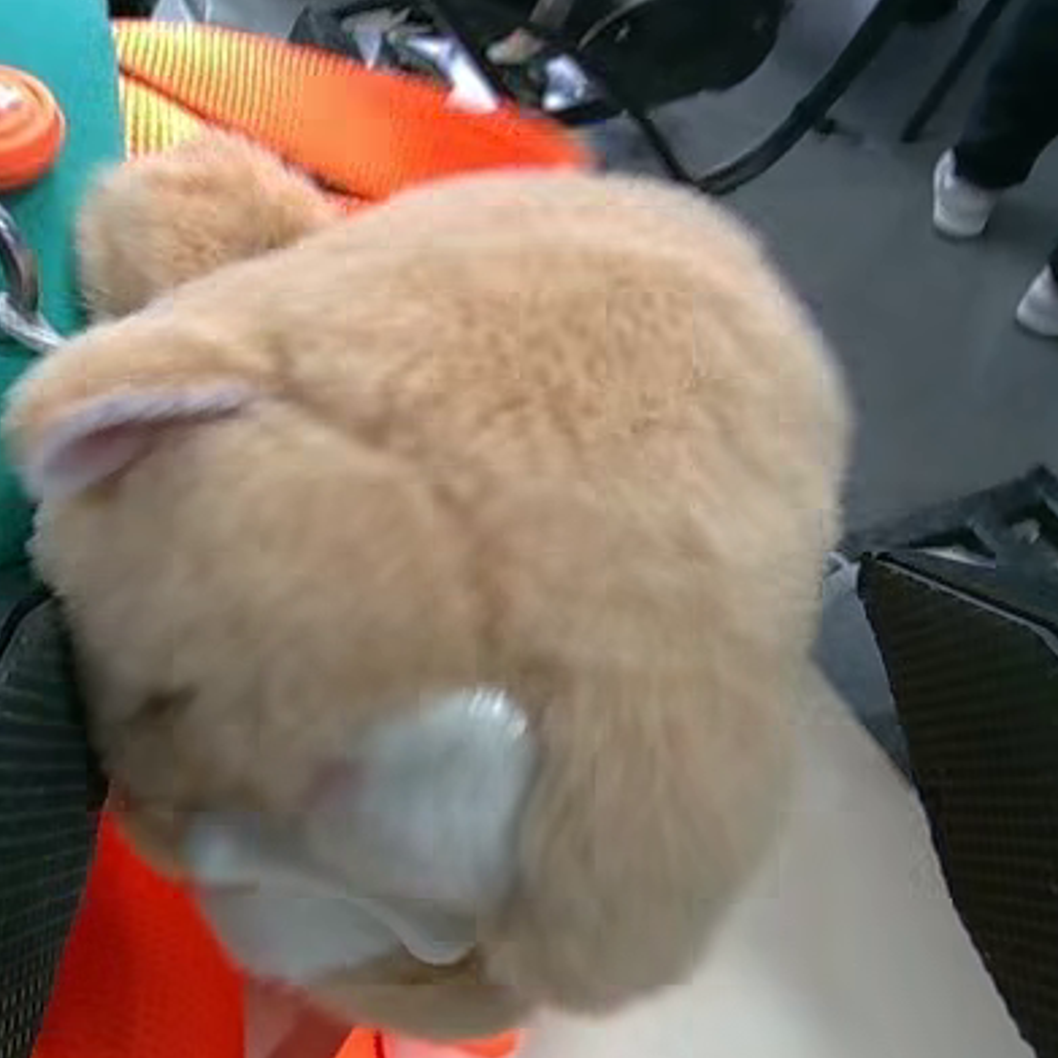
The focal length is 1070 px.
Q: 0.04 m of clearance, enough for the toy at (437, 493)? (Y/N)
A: N
